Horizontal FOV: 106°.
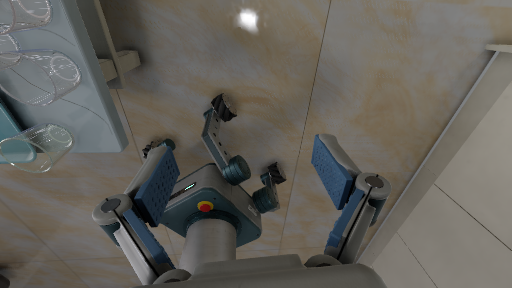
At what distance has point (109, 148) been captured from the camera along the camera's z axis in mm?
399

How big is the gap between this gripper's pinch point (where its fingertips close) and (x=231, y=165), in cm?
49.0

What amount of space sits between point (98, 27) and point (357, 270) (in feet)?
2.39

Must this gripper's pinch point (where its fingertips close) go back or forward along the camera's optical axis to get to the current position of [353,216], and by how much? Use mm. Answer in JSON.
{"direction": "back", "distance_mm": 58}

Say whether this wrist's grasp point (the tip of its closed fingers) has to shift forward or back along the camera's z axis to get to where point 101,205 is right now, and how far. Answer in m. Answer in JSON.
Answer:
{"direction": "back", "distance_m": 0.049}

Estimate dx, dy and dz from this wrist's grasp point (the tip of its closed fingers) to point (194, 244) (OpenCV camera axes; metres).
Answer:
(-0.163, 0.272, 0.400)

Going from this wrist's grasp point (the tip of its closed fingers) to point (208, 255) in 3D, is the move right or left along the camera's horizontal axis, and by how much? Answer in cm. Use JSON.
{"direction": "left", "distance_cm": 11.7}

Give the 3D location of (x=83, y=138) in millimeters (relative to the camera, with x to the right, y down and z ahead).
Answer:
(-341, -11, 382)

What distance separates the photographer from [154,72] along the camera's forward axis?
0.74 m

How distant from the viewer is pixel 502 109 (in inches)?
28.72

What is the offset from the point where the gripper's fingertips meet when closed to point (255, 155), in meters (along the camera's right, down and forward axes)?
(0.005, 0.053, 0.864)

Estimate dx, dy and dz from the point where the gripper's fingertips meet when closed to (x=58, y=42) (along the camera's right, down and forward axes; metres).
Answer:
(-0.291, -0.160, 0.155)

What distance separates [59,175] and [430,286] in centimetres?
199.6

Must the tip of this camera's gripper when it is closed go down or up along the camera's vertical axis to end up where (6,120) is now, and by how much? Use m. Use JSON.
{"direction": "up", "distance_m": 0.049}

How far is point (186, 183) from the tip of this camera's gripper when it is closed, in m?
0.56

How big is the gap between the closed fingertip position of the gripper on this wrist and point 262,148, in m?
0.84

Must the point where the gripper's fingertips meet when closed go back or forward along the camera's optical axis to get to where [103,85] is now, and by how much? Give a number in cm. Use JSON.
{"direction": "forward", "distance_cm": 21.0}

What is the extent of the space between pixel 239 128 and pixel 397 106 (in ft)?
2.45

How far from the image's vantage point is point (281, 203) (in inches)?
48.25

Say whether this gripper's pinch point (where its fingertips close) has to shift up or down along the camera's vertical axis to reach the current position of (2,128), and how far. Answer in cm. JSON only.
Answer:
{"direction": "up", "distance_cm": 3.6}
